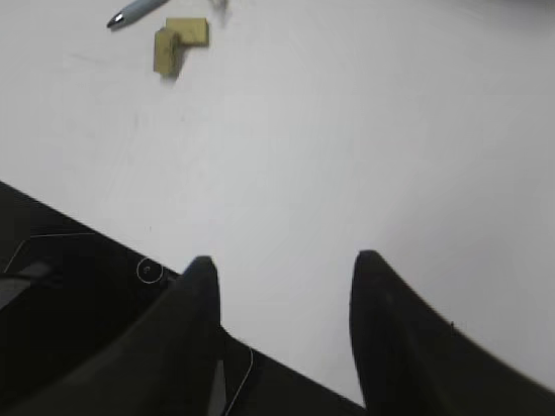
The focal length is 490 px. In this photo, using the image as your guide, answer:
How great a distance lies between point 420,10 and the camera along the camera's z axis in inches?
15.63

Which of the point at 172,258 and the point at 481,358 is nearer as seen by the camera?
the point at 481,358

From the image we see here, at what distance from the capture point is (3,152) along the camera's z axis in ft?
1.337

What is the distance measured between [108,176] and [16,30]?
142 millimetres

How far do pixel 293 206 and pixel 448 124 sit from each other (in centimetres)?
14.1

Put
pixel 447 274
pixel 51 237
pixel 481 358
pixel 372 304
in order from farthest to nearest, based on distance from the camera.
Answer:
pixel 51 237 → pixel 447 274 → pixel 372 304 → pixel 481 358

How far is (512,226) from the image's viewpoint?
0.389 meters

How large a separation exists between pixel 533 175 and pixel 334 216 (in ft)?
0.528

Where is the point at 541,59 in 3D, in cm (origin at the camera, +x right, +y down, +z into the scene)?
(21.2, -12.0, 39.2)

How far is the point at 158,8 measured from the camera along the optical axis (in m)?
0.404

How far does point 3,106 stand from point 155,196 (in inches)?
5.64

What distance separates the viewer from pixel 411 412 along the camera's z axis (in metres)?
0.076

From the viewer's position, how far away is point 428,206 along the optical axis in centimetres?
39.2

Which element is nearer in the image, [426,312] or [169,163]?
[426,312]

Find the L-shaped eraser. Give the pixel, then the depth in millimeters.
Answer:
(190, 32), 391 millimeters

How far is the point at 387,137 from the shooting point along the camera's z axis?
15.56 inches

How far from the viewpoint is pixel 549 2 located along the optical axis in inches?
15.49

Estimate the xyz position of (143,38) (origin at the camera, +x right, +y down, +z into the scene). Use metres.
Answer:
(-0.109, -0.138, 0.404)
